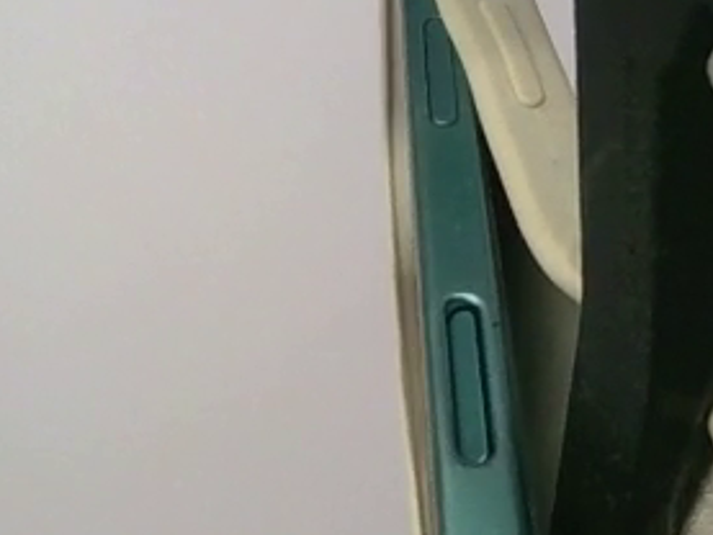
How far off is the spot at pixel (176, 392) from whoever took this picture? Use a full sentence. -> Seen from the camera, the spot at pixel (176, 392) lies at a depth of 16.1 inches.
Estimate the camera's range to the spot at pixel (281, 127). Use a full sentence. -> The camera is separated from the spot at pixel (281, 127) by 15.9 inches.
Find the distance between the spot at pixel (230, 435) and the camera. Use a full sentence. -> Seen from the camera, the spot at pixel (230, 435) lies at a depth of 16.1 inches.
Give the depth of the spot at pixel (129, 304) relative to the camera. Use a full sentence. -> The image puts the spot at pixel (129, 304) at a depth of 16.1 inches.
